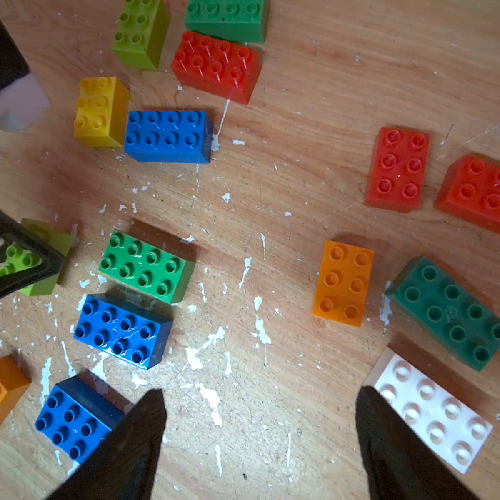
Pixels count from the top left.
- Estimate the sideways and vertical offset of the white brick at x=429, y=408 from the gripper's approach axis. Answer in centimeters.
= right: 9.9 and down: 6.9
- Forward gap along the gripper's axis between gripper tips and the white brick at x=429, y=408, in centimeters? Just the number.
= 4.7
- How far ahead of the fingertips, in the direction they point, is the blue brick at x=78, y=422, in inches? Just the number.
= 2.5
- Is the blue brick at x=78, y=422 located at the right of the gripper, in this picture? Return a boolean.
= False
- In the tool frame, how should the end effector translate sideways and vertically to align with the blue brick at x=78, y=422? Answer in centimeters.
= left: 13.4 and down: 10.9
